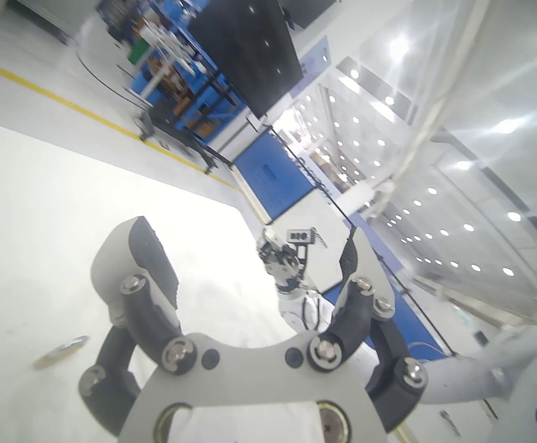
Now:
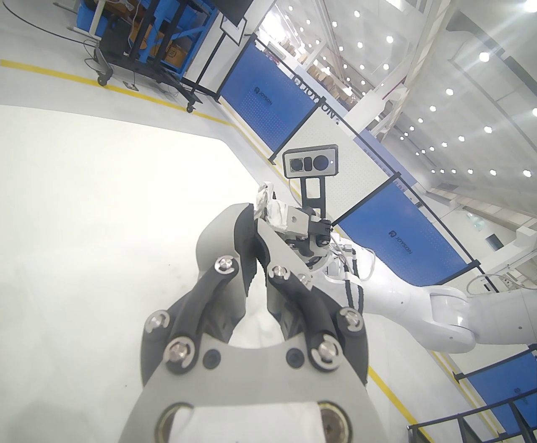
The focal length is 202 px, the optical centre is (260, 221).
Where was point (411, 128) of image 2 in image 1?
[398, 217]
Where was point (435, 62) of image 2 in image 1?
[418, 165]
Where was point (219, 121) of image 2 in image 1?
[228, 185]
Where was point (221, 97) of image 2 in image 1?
[234, 166]
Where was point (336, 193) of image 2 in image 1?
[322, 264]
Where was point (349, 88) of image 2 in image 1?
[344, 175]
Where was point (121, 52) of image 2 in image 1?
[163, 118]
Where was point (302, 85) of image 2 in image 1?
[302, 168]
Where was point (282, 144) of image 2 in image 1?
[280, 214]
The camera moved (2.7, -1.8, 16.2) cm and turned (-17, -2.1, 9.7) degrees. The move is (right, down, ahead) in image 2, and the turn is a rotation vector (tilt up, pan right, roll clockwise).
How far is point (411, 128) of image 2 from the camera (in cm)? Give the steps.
Same point in image 1: (398, 217)
Lens distortion: too large to triangulate
Depth by eye: about 543.1 cm
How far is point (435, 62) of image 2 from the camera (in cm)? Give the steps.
Same point in image 1: (418, 165)
Lens distortion: too large to triangulate
Depth by eye: about 344.7 cm
